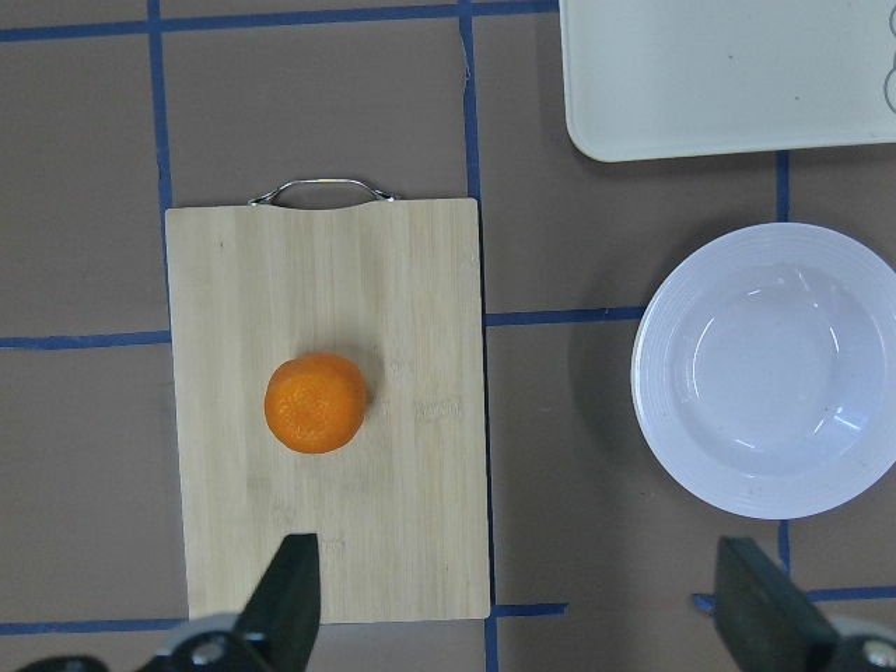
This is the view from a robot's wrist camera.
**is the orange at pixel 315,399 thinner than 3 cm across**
No

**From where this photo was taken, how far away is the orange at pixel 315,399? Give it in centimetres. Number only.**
45.2

